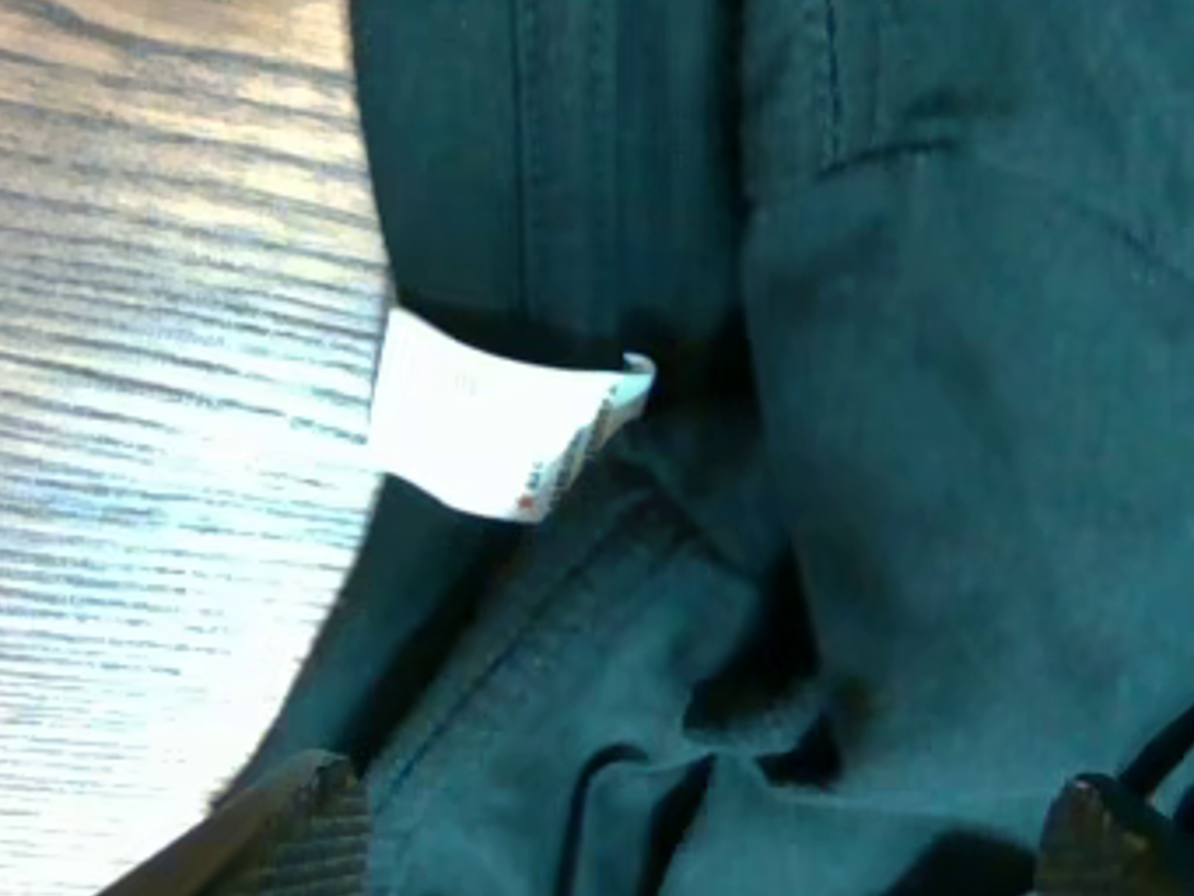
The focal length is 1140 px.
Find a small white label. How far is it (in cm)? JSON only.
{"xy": [491, 425], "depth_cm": 14.8}
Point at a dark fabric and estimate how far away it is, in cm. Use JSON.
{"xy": [1164, 152], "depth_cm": 14.2}
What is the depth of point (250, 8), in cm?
12.2
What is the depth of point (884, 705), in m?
0.16
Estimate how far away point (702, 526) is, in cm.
15.5
